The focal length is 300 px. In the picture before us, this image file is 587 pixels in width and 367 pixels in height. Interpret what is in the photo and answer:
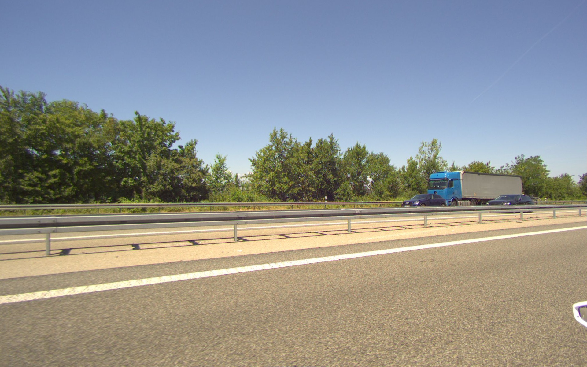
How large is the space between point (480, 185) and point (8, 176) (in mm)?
44180

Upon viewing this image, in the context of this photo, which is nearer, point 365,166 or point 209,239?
point 209,239

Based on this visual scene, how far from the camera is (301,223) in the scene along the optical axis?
37.9ft

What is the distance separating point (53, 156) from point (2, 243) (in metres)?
20.5

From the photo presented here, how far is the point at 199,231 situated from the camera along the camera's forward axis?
9.18 meters

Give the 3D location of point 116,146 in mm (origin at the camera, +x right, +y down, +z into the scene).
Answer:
(-15573, -3295, 26072)

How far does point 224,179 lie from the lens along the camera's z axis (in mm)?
35961

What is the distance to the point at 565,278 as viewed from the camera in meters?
5.07

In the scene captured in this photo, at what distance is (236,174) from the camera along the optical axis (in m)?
36.1

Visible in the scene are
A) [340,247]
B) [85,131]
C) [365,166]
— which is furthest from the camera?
[365,166]

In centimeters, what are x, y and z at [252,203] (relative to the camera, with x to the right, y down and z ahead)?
(-426, 169, 2978)

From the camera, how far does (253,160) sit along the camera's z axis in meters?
37.4

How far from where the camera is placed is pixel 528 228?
11.1m

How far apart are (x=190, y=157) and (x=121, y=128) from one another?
20.2ft

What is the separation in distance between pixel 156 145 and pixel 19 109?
958cm

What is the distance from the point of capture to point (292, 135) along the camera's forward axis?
34705 mm

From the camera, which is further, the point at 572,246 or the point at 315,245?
the point at 572,246

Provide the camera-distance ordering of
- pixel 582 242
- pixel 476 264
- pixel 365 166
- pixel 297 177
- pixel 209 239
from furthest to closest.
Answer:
1. pixel 365 166
2. pixel 297 177
3. pixel 582 242
4. pixel 209 239
5. pixel 476 264

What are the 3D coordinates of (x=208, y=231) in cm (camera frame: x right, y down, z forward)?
(-267, 135, 925)

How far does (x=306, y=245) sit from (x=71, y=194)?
23.9 meters

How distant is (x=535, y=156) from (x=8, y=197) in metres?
82.4

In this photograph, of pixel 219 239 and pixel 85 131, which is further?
pixel 85 131

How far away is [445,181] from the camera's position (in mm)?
34983
